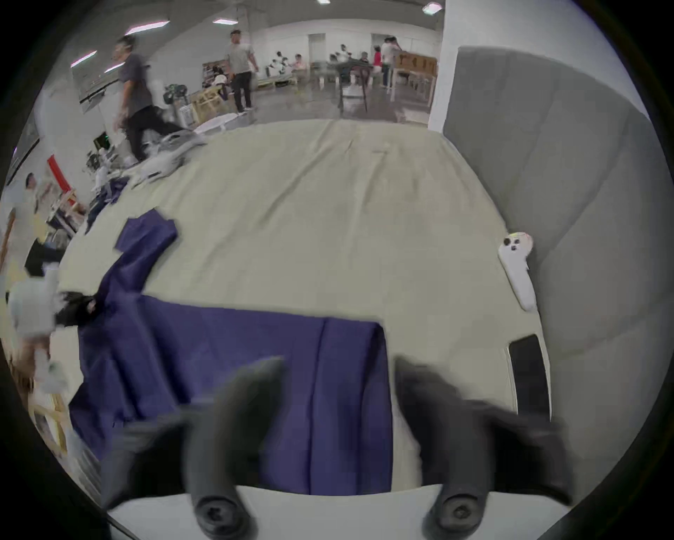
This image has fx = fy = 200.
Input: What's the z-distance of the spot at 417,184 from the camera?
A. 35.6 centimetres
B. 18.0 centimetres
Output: A. 35.6 centimetres
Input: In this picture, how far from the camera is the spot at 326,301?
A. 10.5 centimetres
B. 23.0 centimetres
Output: B. 23.0 centimetres
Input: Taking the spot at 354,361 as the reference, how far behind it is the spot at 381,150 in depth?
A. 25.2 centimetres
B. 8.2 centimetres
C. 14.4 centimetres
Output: A. 25.2 centimetres
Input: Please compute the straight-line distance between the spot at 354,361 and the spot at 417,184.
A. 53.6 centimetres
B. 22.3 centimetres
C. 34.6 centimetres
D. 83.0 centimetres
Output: C. 34.6 centimetres
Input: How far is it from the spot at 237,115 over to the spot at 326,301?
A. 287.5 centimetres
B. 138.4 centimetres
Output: B. 138.4 centimetres
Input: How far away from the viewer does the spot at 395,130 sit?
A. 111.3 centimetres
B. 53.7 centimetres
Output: B. 53.7 centimetres
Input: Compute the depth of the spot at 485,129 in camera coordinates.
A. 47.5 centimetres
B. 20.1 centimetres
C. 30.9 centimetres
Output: C. 30.9 centimetres
